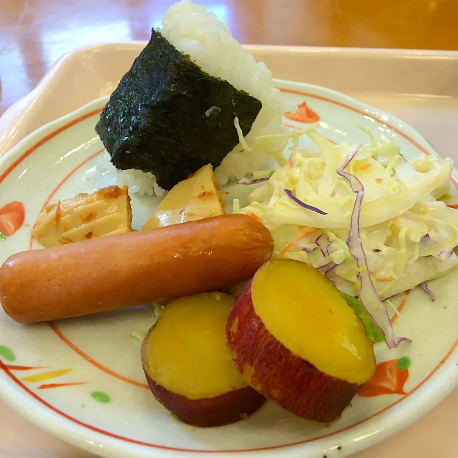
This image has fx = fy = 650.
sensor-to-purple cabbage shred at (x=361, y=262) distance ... 22.2cm
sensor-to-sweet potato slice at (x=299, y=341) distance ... 17.9cm
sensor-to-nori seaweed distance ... 25.0cm
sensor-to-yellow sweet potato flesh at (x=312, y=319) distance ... 18.5cm
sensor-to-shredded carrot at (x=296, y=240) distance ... 23.6cm
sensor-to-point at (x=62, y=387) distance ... 20.4cm
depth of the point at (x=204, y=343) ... 19.8cm
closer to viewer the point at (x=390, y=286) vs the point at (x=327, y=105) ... The point at (x=390, y=286)
